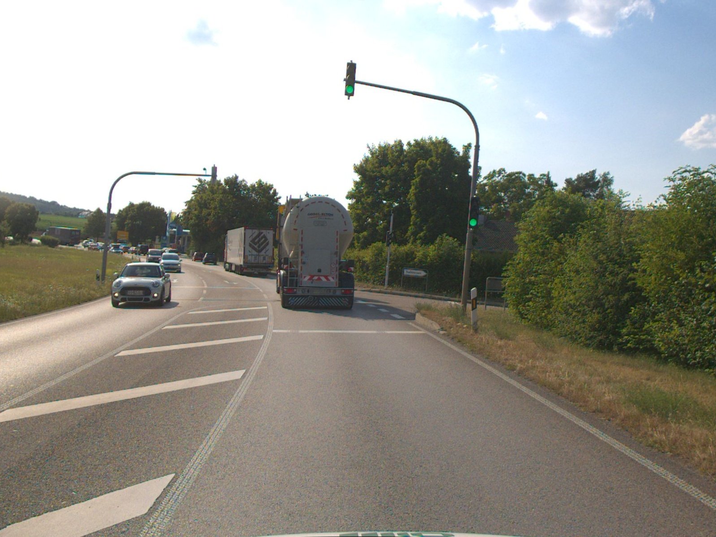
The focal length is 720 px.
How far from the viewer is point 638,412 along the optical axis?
765 cm

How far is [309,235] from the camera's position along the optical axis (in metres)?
24.6

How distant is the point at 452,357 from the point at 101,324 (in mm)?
9668

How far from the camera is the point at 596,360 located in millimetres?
12287

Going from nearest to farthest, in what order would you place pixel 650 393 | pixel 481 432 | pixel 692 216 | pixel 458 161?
pixel 481 432, pixel 650 393, pixel 692 216, pixel 458 161

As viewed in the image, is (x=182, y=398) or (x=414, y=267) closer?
(x=182, y=398)

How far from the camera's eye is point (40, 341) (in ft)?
45.2

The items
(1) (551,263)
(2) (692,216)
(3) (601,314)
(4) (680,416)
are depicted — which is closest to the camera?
(4) (680,416)

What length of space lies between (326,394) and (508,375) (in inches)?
120

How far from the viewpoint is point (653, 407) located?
778 cm

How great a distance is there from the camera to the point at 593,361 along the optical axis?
11893 mm

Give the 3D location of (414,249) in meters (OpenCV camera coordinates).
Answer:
(3.55, -1.17, 45.47)

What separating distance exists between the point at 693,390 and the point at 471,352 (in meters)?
4.51

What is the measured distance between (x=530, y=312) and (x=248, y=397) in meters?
12.5

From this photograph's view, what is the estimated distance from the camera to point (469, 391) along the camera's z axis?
8980mm

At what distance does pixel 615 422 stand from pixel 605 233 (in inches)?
376

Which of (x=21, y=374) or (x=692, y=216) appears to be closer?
(x=21, y=374)

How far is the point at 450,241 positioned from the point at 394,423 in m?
36.5

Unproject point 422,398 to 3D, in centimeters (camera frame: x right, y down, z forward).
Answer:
(75, 144, 843)

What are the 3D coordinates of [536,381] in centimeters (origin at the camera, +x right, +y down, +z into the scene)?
(246, 148, 993)

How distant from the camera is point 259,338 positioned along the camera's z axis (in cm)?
1504

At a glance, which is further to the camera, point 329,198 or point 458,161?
point 458,161

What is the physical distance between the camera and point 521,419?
7410 millimetres
